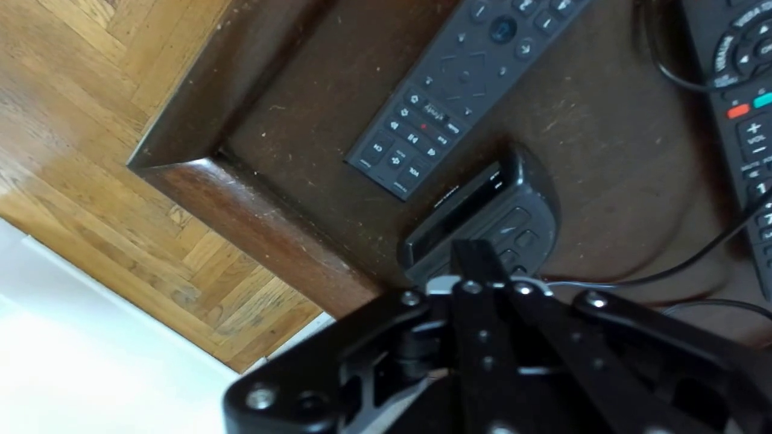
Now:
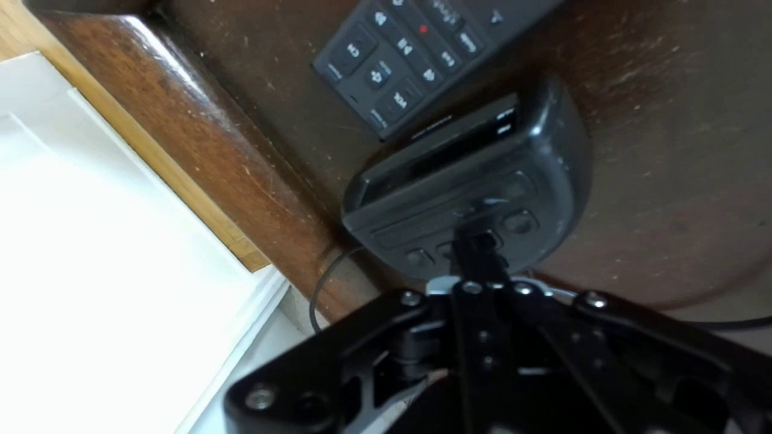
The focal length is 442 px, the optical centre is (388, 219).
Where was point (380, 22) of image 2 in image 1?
[394, 127]
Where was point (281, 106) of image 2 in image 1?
[321, 196]
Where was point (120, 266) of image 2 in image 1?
[108, 401]
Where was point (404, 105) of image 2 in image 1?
[417, 174]
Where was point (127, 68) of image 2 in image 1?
[208, 195]
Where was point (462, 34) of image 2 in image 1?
[448, 124]
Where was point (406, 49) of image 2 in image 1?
[414, 140]
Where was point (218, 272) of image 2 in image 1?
[208, 382]
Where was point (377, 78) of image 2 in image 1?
[396, 161]
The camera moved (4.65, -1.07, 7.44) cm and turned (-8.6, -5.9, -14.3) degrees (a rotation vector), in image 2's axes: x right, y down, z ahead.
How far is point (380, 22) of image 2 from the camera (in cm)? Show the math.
Match in image 1: (394, 127)
Lens distortion: small
Corrected for the turn = (394, 127) rotated by (8.6, 5.9, 14.3) degrees = (473, 65)
Shift in x = 473 - 380 = 93 px
Pixels from centre = 473 - 388 = 85 px
Depth = (focal length · move right - pixels from centre · move ahead) / shift = (442 · 4.65 - 85 · 7.44) / 93 = (2055.3 - 632.4) / 93 = 1422.9 / 93 = 15.3 cm
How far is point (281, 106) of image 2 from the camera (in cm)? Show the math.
Match in image 1: (321, 196)
Lens distortion: small
Corrected for the turn = (321, 196) rotated by (8.6, 5.9, 14.3) degrees = (382, 119)
Shift in x = 382 - 281 = 101 px
Pixels from centre = 382 - 388 = -6 px
Depth = (focal length · move right - pixels from centre · move ahead) / shift = (442 · 4.65 - (-6) · 7.44) / 101 = (2055.3 - (-44.64)) / 101 = 2099.94 / 101 = 20.8 cm
